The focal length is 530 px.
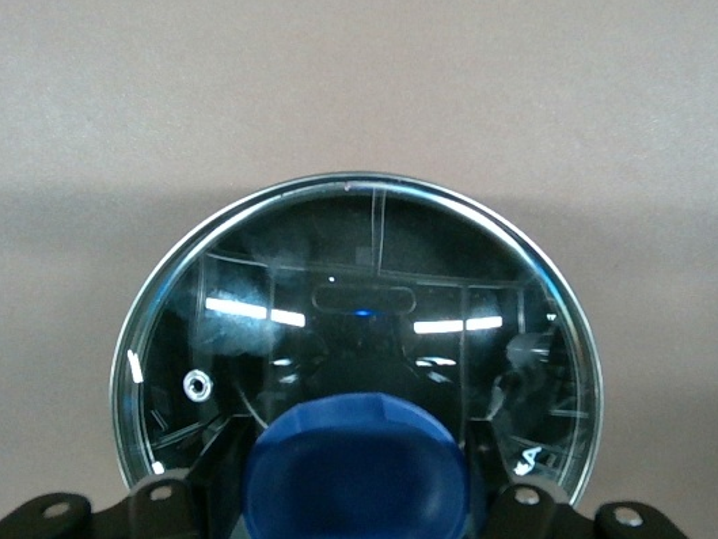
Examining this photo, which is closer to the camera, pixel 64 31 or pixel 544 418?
pixel 544 418

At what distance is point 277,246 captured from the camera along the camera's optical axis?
0.19 meters

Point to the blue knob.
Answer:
[357,486]

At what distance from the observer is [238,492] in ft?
0.47

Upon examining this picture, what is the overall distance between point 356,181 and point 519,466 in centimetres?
11.9

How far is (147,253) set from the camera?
0.27 metres

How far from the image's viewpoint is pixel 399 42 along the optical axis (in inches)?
9.57

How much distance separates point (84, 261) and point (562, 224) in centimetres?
23.9

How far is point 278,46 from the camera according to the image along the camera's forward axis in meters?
0.25

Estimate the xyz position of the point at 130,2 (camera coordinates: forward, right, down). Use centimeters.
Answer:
(24.8, -10.6, -12.4)

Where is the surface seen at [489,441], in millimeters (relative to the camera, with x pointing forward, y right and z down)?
(139, 35, 46)

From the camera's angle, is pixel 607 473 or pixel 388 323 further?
pixel 607 473

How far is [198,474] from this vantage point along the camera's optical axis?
127 mm

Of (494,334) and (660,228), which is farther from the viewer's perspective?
(660,228)

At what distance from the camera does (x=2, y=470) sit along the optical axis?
0.29 m

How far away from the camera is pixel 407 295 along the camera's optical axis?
196 millimetres

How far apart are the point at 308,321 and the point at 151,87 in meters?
0.14

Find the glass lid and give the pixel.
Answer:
(361, 326)

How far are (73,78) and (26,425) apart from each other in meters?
0.18
